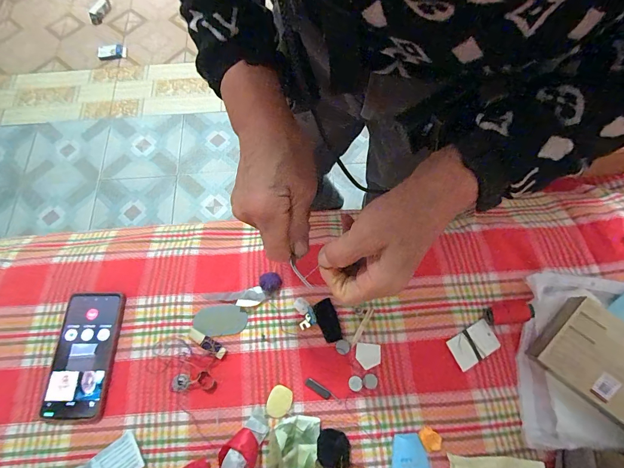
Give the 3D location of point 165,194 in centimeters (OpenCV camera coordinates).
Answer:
(-55.8, -15.2, 128.6)

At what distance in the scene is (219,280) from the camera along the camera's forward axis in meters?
0.50

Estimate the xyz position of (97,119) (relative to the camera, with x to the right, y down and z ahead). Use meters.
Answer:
(-0.923, -0.493, 1.451)

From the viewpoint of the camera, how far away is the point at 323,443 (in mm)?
407

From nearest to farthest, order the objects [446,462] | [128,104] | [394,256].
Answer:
[394,256], [446,462], [128,104]

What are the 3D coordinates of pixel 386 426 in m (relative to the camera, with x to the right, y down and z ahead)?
(0.093, 0.242, 0.422)

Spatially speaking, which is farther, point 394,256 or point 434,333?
point 434,333

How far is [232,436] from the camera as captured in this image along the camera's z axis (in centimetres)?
42.4

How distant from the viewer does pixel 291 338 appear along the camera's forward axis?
1.520 ft

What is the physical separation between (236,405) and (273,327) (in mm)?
107

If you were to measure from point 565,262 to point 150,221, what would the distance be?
122.2 cm

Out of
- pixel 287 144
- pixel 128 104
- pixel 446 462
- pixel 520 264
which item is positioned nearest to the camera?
pixel 287 144

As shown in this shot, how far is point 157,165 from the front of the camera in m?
1.34

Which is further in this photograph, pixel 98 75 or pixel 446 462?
pixel 98 75

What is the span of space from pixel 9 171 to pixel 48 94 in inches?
16.44

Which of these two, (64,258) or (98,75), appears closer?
(64,258)

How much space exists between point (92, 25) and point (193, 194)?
1178mm

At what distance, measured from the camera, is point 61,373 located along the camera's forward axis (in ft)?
1.46

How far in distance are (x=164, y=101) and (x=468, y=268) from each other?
58.12 inches

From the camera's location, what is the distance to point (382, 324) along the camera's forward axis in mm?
466

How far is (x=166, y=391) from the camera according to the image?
43.9 centimetres

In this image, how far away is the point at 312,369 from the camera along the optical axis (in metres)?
0.45

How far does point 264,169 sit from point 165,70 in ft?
5.32
